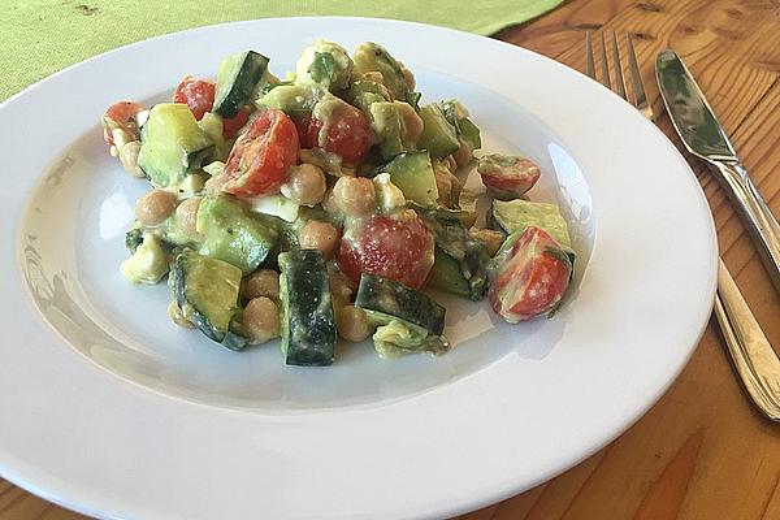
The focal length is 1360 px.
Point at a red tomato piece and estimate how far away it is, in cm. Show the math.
Position in the image: (386, 250)
Opposite edges: (338, 248), (432, 252)
Size in pixels = √((432 - 338)² + (252 - 248)²) = 94 px
True size ≈ 2.3 cm
Depth = focal length × true size / size in pixels = 1360 × 2.3 / 94 = 33.3 cm
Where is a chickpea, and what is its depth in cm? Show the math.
Position in the image: (261, 320)
Opposite edges: (260, 342), (261, 297)
Size in pixels = √((261 - 260)² + (342 - 297)²) = 45 px
True size ≈ 1.1 cm
Depth = focal length × true size / size in pixels = 1360 × 1.1 / 45 = 33.2 cm
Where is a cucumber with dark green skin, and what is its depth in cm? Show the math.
Position in the image: (306, 308)
Opposite edges: (300, 250), (311, 365)
Size in pixels = √((311 - 300)² + (365 - 250)²) = 116 px
True size ≈ 2.7 cm
Depth = focal length × true size / size in pixels = 1360 × 2.7 / 116 = 31.7 cm
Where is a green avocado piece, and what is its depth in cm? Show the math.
Position in the image: (233, 233)
Opposite edges: (199, 207), (265, 256)
Size in pixels = √((265 - 199)² + (256 - 207)²) = 82 px
True size ≈ 2.0 cm
Depth = focal length × true size / size in pixels = 1360 × 2.0 / 82 = 33.2 cm
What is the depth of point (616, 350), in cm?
30.3
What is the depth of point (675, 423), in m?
0.313
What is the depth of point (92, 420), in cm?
28.7
